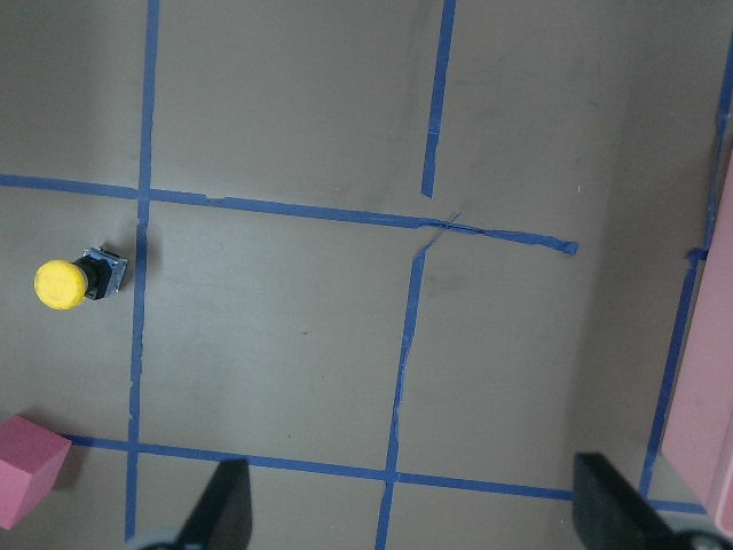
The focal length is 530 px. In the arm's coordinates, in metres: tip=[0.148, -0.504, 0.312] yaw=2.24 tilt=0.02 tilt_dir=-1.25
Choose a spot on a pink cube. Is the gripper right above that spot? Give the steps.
Pink cube: at (31, 452)
Spot straight below the gripper: (391, 307)
Offset right in the picture: about -0.320 m
Offset up in the picture: about -0.117 m
Picture right, in the arm's axes = (cos(yaw), sin(yaw)) = (cos(2.24), sin(2.24)) = (-0.620, 0.784)
Picture up, in the arm's axes = (-sin(yaw), cos(yaw)) = (-0.784, -0.620)
Move = offset right * picture right + offset up * picture up = -0.320 * (-0.620, 0.784) + (-0.117) * (-0.784, -0.620) = (0.290, -0.178) m
Goal = tip + move = (0.148, -0.504) + (0.290, -0.178) = (0.438, -0.682) m
Distance to move = sqrt(0.290^2 + (-0.178)^2) = 0.340 m
Lined up (within 0.02 m)? 0.340 >= 0.02, so no
